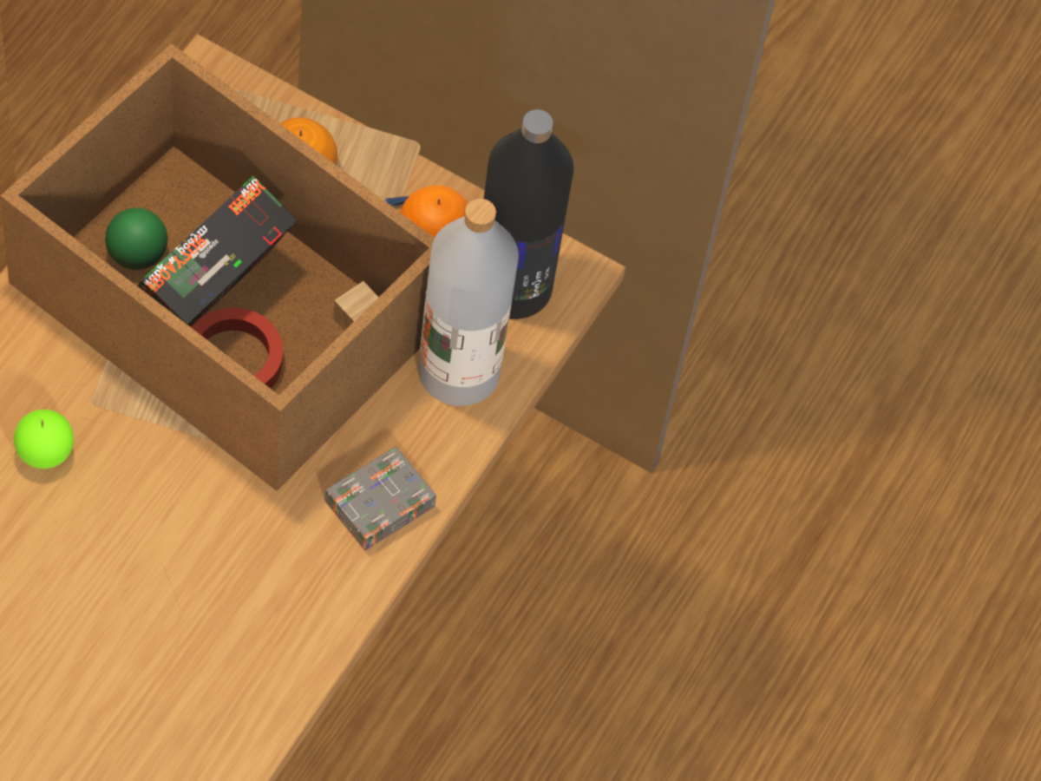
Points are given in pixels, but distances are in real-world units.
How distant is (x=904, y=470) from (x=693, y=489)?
29.4 cm

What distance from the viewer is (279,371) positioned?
3.449 metres

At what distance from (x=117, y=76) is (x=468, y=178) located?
789 millimetres

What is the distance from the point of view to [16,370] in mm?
3436

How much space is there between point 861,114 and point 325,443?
5.100 feet

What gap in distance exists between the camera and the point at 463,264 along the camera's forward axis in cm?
324.5

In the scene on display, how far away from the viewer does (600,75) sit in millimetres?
3764

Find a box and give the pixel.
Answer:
(219, 252)

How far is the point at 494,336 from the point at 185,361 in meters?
0.318

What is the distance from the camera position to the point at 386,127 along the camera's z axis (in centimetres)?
409.7

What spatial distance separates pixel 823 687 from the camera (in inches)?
168.16

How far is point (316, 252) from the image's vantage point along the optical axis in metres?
3.535

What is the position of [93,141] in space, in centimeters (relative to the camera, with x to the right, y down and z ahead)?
(-44.7, -26.0, 341.4)

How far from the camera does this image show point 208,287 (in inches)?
133.27

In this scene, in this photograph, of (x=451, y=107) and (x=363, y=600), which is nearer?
(x=363, y=600)

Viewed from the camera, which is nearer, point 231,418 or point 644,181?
point 231,418

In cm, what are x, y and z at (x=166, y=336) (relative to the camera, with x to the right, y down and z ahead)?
(-35.8, -5.5, 330.4)

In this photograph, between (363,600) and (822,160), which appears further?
(822,160)
